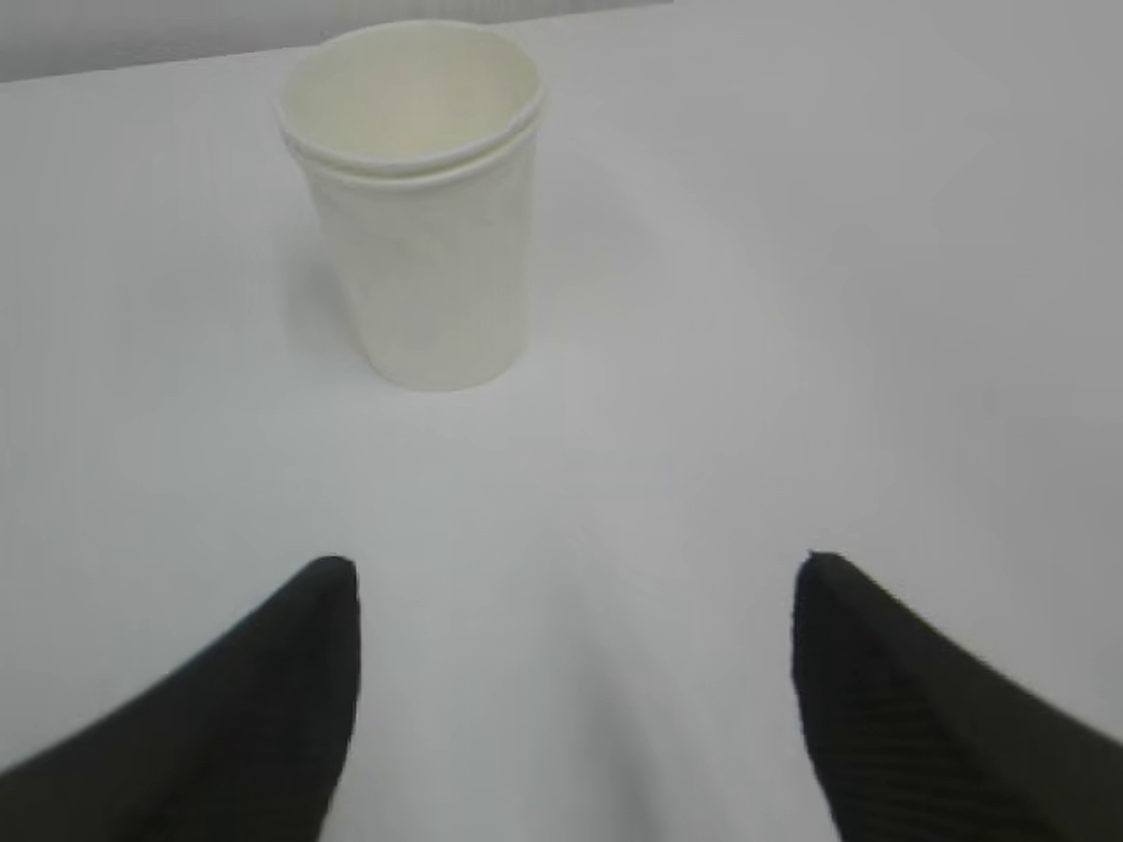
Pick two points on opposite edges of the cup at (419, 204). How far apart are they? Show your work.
Physical span ≈ 5.6 cm
Edges: (313, 197), (530, 212)
Span in pixels = √((530 − 313)² + (212 − 197)²) = 218 px
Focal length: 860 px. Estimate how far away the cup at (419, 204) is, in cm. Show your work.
Depth = focal length × physical span ÷ span in pixels = 860 × 5.6 ÷ 218 = 22.1 cm
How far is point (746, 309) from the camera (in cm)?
29.0
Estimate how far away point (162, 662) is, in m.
0.202
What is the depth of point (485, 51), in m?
0.247
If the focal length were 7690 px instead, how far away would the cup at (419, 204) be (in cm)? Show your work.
Depth = focal length × physical span ÷ span in pixels = 7690 × 5.6 ÷ 218 = 197.5 cm
